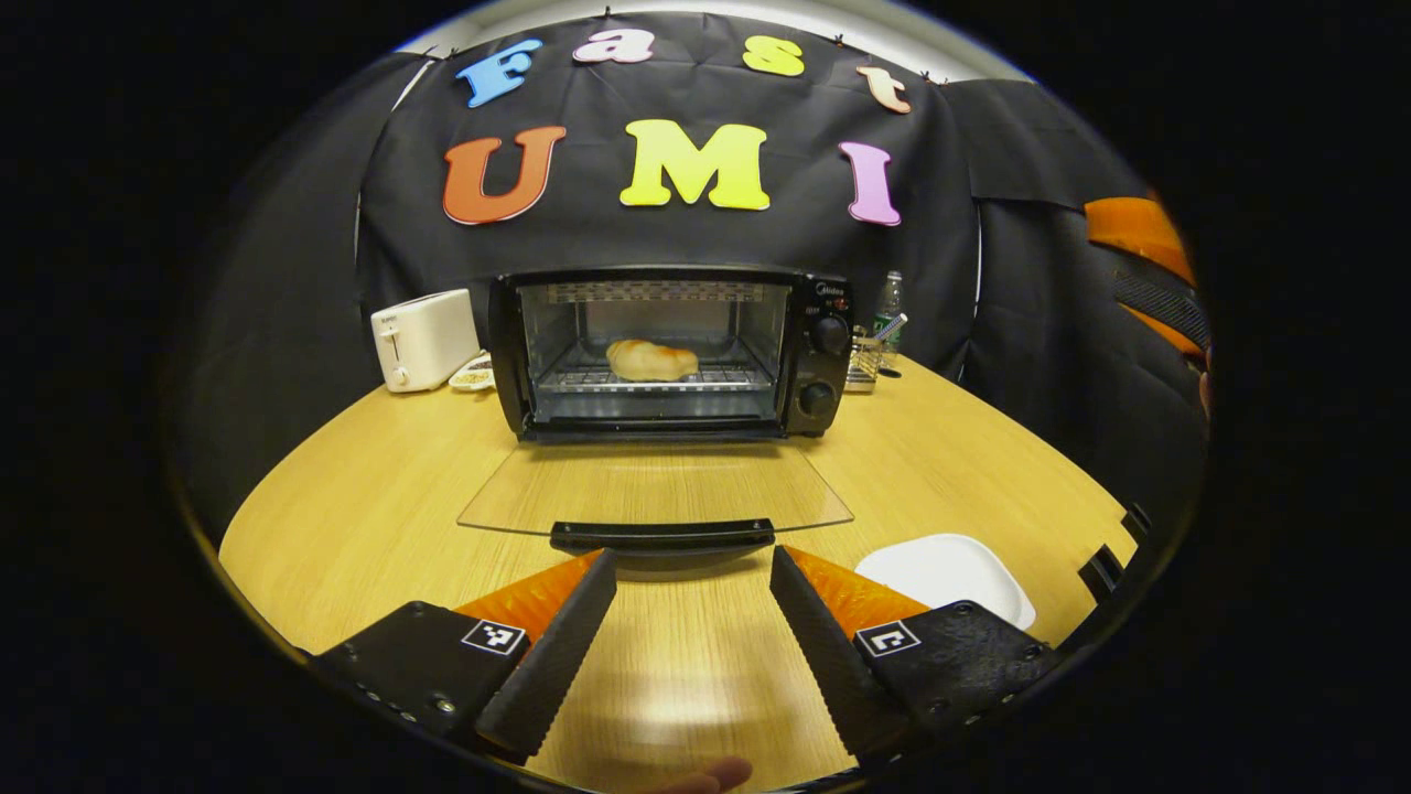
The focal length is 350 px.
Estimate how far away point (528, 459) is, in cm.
31.1
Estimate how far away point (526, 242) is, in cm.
61.9
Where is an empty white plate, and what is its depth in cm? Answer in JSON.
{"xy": [943, 573], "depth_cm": 17.4}
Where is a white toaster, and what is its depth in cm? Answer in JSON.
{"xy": [422, 338], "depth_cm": 39.6}
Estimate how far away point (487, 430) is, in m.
0.353
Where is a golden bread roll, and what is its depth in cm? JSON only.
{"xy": [650, 360], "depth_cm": 32.9}
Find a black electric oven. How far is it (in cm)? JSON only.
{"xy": [821, 353], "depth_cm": 30.6}
